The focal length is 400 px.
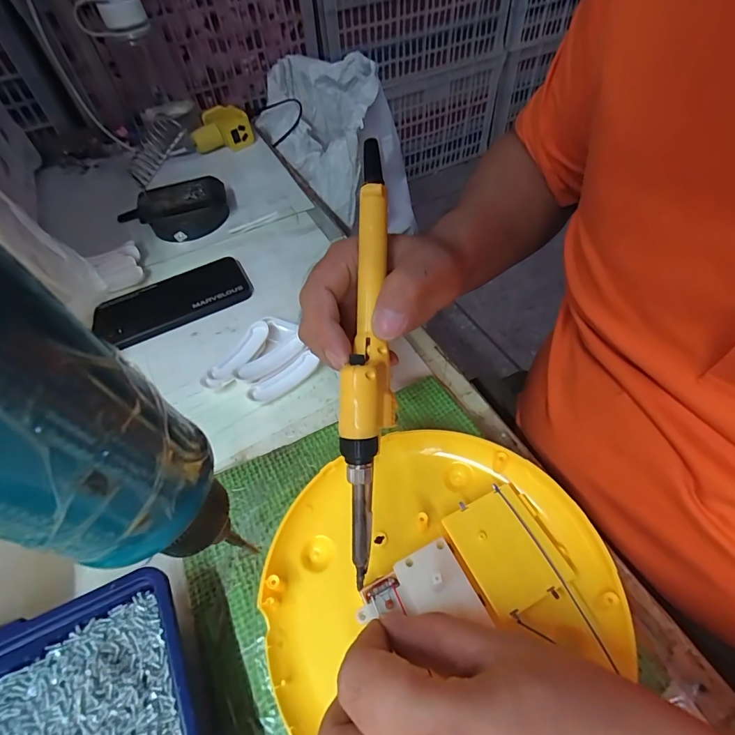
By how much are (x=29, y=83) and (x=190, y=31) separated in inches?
18.27

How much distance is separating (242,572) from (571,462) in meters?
0.244

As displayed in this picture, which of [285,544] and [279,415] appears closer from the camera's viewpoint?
[285,544]

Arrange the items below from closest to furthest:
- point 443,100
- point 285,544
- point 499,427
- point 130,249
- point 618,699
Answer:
point 618,699, point 285,544, point 499,427, point 130,249, point 443,100

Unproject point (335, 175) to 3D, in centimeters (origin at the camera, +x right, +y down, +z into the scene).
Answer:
(-5.2, -31.4, 65.3)

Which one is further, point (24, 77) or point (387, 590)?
point (24, 77)

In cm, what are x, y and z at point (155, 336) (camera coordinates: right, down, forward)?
(-21.3, -3.1, 40.2)

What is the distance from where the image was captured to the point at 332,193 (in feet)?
2.181

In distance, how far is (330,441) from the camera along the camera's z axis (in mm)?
302

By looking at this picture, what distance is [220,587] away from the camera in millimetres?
246

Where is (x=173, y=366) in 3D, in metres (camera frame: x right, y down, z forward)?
(-0.181, -0.001, 0.373)

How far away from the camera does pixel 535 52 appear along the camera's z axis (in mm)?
1764

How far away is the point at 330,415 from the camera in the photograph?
0.332 meters

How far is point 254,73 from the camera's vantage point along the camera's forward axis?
1.382 meters

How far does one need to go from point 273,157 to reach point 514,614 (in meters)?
0.683

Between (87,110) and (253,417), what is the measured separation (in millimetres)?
1456

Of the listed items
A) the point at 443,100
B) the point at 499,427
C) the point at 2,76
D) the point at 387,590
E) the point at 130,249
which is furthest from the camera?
the point at 443,100

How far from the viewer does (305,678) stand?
20.7 centimetres

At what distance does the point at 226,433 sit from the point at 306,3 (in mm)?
1537

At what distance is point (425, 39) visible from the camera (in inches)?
59.45

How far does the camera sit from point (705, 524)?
0.240m

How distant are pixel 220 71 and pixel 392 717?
1.609 metres

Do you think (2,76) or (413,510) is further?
(2,76)
